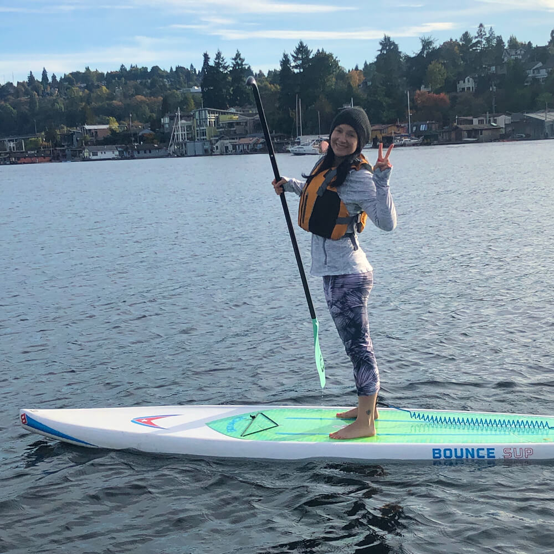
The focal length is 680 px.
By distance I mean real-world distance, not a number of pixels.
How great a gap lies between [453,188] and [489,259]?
26014 millimetres

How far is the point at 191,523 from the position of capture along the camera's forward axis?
6.00 metres

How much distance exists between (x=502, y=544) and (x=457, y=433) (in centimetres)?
152

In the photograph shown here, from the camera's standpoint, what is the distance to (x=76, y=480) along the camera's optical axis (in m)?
6.91

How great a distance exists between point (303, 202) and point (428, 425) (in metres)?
2.81

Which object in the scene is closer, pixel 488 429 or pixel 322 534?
pixel 322 534

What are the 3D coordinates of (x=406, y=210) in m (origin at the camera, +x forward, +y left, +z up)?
(32.88, -6.30, 3.24)

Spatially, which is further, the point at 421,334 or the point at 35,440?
the point at 421,334

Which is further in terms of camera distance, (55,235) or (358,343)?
(55,235)

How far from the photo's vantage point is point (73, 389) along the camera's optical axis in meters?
9.55

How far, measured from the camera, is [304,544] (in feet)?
18.5

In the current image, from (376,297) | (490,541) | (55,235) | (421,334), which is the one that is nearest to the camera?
(490,541)

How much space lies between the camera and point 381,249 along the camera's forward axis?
21.3 meters

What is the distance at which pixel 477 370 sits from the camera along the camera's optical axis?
945 centimetres

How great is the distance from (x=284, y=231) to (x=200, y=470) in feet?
68.5

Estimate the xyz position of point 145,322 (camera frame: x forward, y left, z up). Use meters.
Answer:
(13.08, 2.53, -0.88)

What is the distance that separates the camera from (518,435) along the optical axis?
22.2ft

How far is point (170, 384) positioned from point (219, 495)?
3.37 metres

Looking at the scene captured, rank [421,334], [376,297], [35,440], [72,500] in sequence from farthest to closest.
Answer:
[376,297] > [421,334] > [35,440] > [72,500]

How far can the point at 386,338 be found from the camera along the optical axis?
11.2 m

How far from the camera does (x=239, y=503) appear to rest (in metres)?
6.26

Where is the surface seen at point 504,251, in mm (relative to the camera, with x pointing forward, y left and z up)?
(19062, -6413, 709)

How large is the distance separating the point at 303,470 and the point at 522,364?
4288 millimetres
